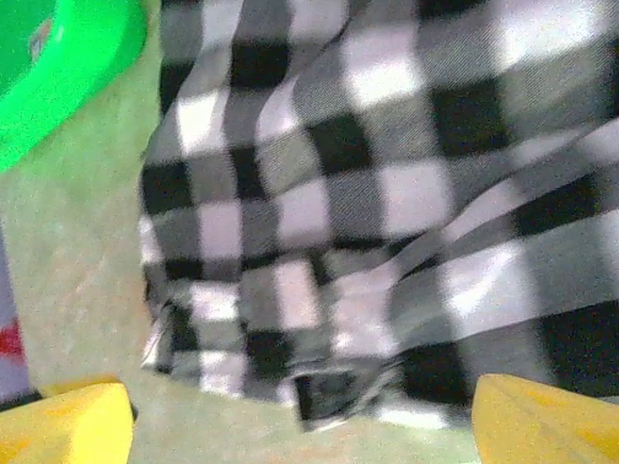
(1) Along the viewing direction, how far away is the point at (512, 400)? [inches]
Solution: 3.1 inches
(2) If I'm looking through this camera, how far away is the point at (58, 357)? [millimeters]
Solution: 507 millimeters
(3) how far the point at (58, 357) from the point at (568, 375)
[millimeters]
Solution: 488 millimeters
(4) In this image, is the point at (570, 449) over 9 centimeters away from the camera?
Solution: no
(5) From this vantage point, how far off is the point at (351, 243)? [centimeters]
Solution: 29.8 centimeters
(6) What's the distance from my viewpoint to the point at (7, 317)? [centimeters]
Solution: 61.2 centimeters
